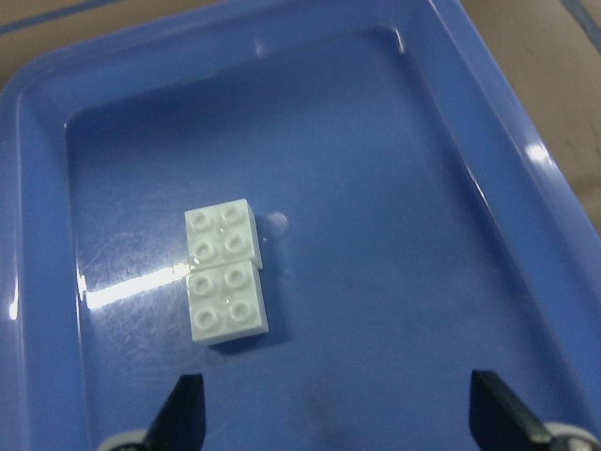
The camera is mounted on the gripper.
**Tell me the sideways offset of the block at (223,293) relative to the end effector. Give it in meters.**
left 0.048

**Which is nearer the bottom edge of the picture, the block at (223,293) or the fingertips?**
the fingertips

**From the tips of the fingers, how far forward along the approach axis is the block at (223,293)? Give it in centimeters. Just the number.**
4.6

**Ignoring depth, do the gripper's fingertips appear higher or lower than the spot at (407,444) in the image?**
higher

